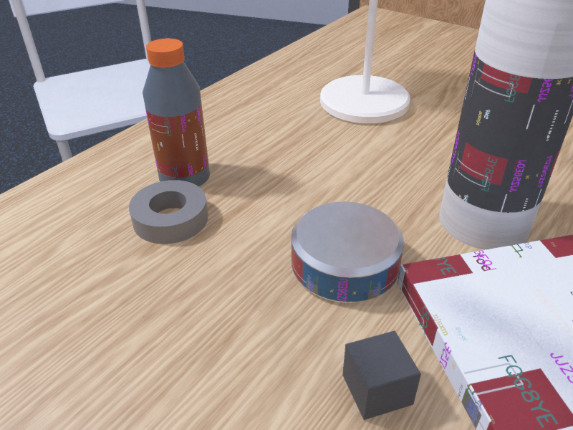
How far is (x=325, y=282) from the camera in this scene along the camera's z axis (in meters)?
0.385

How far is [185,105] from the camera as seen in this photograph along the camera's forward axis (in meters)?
0.458

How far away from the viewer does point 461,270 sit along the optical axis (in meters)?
0.392

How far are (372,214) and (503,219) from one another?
0.336ft

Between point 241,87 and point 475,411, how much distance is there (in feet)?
1.593

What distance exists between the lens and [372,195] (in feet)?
1.642

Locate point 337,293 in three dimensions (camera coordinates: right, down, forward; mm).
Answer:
(37, 56, 388)

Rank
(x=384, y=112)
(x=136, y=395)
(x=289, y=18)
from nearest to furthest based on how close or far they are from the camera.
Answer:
(x=136, y=395), (x=384, y=112), (x=289, y=18)

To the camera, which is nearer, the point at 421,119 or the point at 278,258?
the point at 278,258

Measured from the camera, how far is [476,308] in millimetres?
364

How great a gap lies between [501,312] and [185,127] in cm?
29.4

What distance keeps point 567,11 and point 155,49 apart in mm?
299

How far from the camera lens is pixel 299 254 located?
393mm

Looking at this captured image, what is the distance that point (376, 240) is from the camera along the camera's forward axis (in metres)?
0.399

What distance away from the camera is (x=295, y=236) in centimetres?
40.4

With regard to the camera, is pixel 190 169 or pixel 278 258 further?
pixel 190 169

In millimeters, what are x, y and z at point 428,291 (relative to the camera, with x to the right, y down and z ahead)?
(100, 53, 377)

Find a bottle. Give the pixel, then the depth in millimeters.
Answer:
(175, 115), 459 millimeters
